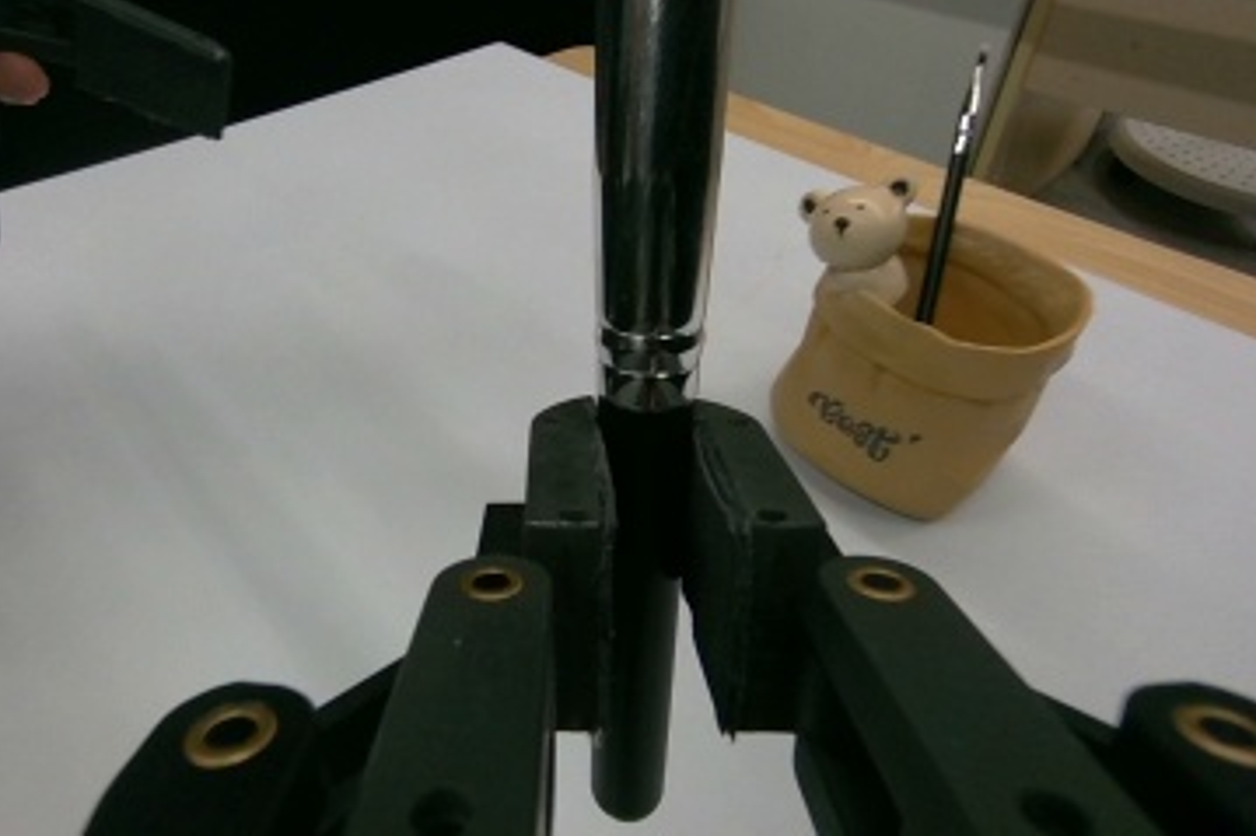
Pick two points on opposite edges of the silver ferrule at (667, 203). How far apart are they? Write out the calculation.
Physical span: about 1.1 cm
Endpoints: (600, 201), (716, 205)
Span in the image = sqrt((716 - 600)^2 + (205 - 201)^2) = 116 px
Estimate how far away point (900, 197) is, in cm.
22.0
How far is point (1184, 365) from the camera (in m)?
0.32
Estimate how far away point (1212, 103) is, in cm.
112.2
